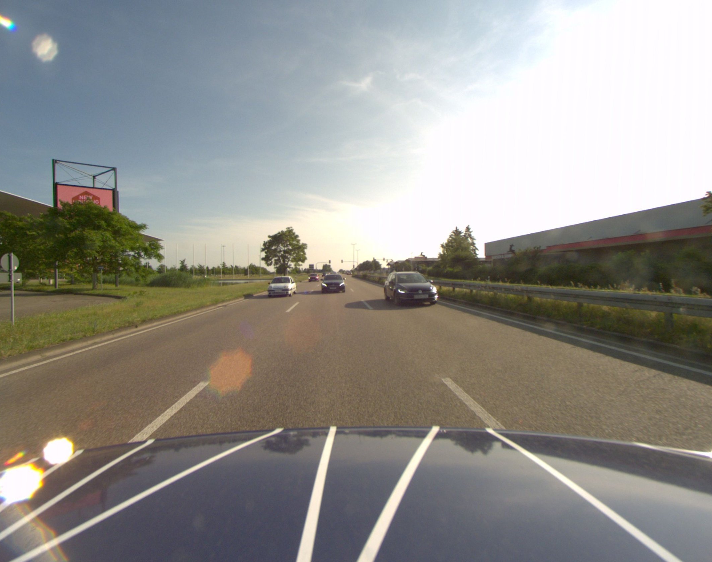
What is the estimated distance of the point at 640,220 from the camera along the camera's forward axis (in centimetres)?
4092

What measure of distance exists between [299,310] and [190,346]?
6607 millimetres

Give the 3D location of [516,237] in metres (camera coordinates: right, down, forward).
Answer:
(33.61, -9.29, 67.09)

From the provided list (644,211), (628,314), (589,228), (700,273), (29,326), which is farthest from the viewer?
(589,228)

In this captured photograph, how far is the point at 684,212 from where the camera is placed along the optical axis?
36.1 metres

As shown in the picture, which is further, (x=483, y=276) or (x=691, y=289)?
(x=483, y=276)

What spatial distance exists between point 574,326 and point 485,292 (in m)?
4.68

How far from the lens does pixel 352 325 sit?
935 cm

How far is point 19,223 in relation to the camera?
3928 cm

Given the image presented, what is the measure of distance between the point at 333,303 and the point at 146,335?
29.5 feet

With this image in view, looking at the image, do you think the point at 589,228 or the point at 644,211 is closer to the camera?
the point at 644,211

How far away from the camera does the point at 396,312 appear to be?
12.0 m

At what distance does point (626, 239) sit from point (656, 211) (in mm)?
5398

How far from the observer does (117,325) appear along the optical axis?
9.12m

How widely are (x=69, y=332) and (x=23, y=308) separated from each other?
1232 centimetres

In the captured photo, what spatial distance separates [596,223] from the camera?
156 ft

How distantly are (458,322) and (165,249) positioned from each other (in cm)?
3509

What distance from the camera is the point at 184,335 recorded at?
851cm

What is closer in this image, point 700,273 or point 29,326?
point 29,326

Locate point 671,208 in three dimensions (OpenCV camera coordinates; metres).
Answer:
(35.68, -8.34, 37.35)

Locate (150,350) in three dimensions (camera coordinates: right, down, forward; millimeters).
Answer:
(-4790, 1615, 6694)

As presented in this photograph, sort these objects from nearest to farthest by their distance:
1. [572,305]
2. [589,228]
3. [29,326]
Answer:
[572,305] → [29,326] → [589,228]

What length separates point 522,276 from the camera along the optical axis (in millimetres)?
48812
